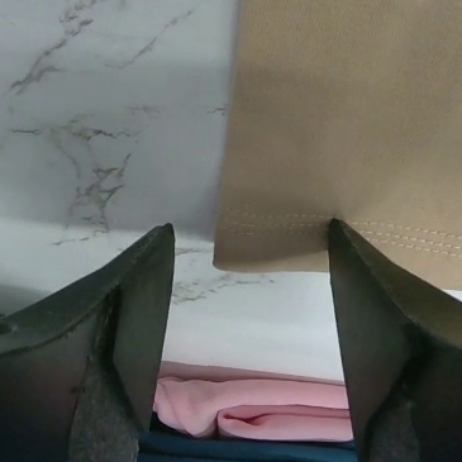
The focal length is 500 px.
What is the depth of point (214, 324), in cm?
18.8
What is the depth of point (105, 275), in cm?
10.1
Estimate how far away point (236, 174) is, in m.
0.139
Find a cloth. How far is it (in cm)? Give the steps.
Location: (263, 409)
Edge pixels: (253, 438), (254, 380)
Size in the image = √((254 - 253)² + (438 - 380)²) = 58 px
Real size ≈ 2.4 cm
Distance = focal length × real size / size in the image = 500 × 2.4 / 58 = 20.7 cm
